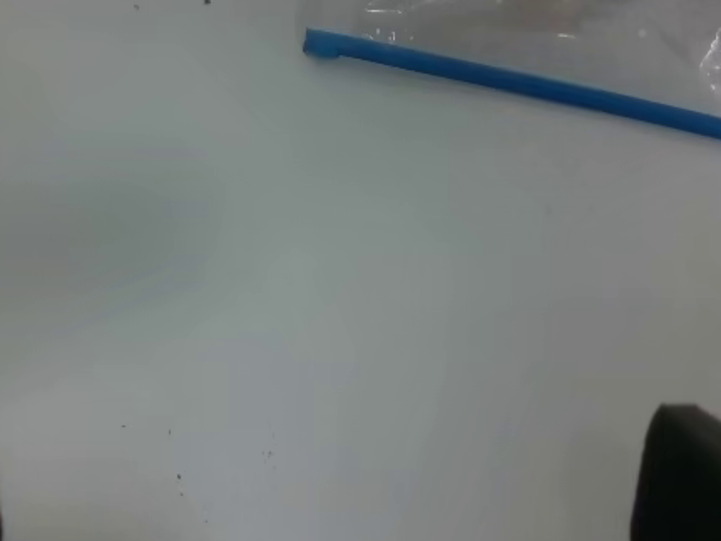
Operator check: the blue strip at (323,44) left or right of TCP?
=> Right
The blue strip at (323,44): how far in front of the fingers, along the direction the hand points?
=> 34.4cm
